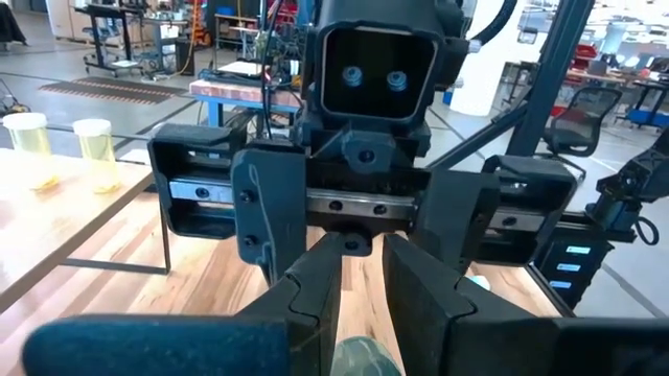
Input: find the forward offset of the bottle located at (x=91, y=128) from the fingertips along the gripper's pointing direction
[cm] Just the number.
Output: 19.2
